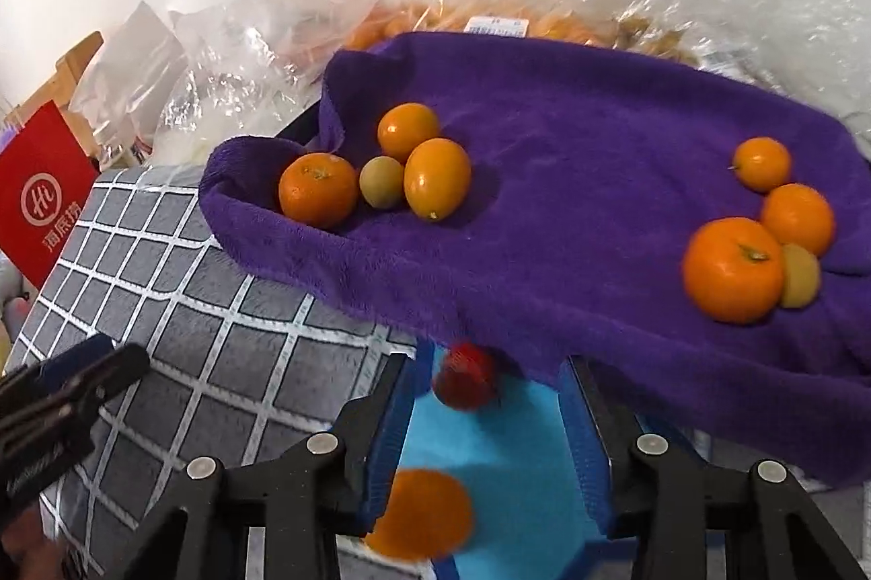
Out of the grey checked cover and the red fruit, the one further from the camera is the grey checked cover.
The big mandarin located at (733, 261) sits 0.13 m from the camera.
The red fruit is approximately 0.02 m in width.
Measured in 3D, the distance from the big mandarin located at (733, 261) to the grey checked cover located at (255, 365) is 0.20 m.
